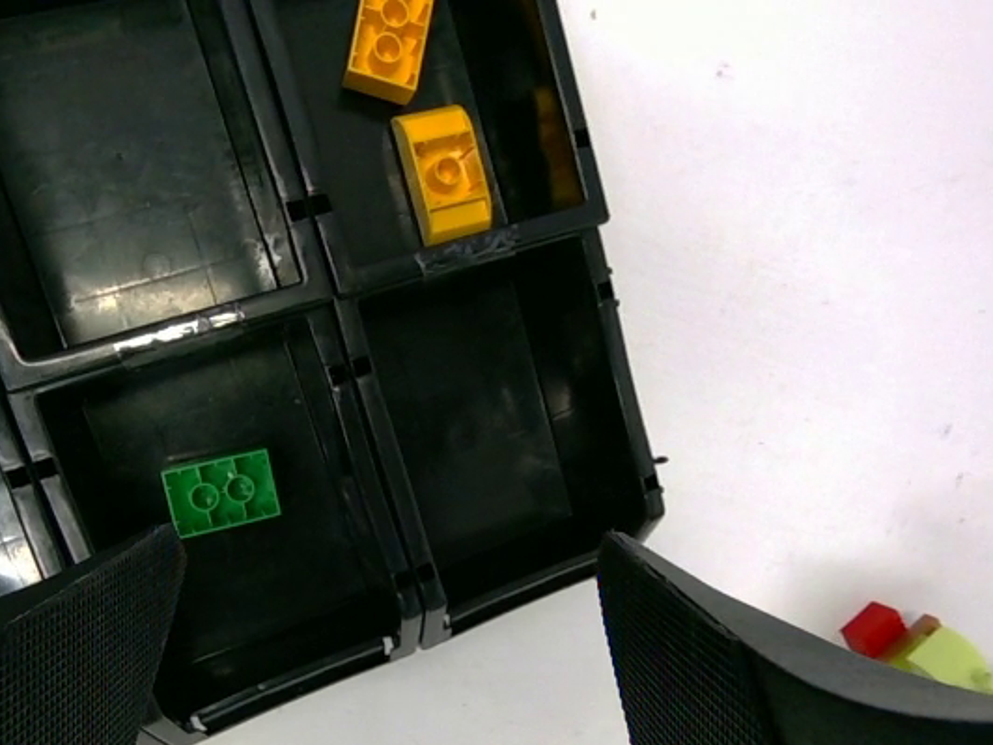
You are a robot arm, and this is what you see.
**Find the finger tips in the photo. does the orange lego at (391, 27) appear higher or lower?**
higher

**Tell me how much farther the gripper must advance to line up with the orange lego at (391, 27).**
27.4cm

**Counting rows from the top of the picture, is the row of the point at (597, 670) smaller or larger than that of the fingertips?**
larger

